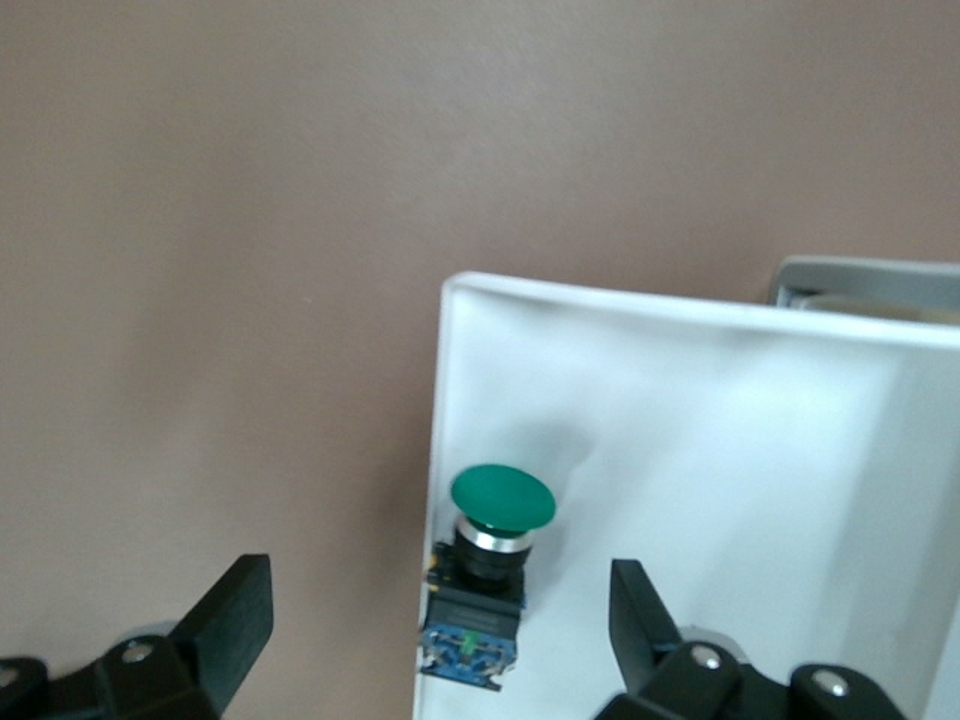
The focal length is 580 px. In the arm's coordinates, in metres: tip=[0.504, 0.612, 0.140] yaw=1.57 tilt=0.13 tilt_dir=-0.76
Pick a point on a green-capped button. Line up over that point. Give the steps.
Green-capped button: pixel (498, 495)
Where the gripper would land: (461, 509)
Error right in the picture: about 0.013 m
Error up in the picture: about 0.003 m
Picture right, in the arm's axes = (cos(yaw), sin(yaw)) = (cos(1.57), sin(1.57)) = (0.001, 1.000)
Picture up, in the arm's axes = (-sin(yaw), cos(yaw)) = (-1.000, 0.001)
Move = error right * picture right + error up * picture up = 0.013 * (0.001, 1.000) + 0.003 * (-1.000, 0.001) = (-0.003, 0.013) m
Goal = tip + move = (0.504, 0.612) + (-0.003, 0.013) = (0.501, 0.625) m
Length of the move = sqrt((-0.003)^2 + 0.013^2) = 0.013 m
Already lined up (within 0.02 m)? 0.013 < 0.02, so yes
